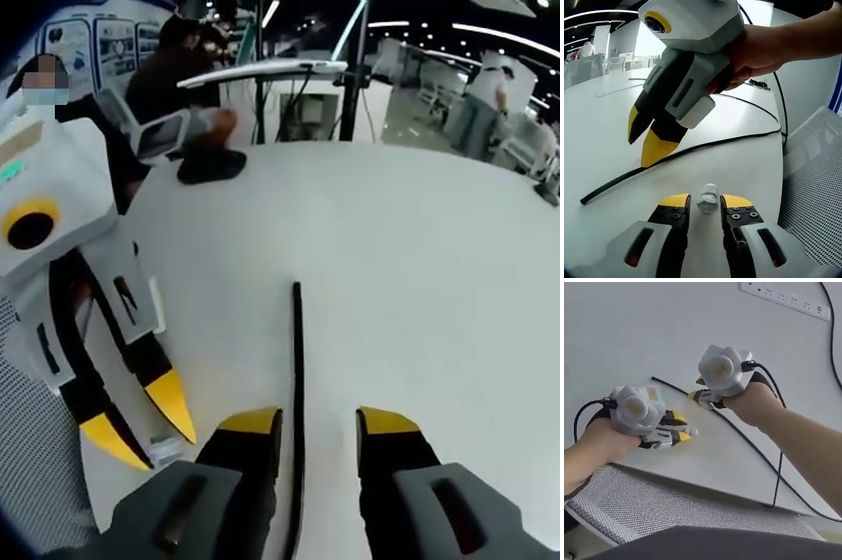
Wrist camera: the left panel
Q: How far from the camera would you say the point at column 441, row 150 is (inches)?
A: 82.3 inches
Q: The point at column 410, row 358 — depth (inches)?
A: 6.0 inches
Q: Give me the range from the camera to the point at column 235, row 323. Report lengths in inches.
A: 7.0 inches
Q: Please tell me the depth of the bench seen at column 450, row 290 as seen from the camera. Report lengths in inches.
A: 7.3 inches
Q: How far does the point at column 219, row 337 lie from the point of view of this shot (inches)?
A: 6.8 inches
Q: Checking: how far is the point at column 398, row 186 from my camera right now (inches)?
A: 11.5 inches
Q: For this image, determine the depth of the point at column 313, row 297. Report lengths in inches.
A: 7.5 inches
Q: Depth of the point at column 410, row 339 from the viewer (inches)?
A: 6.4 inches
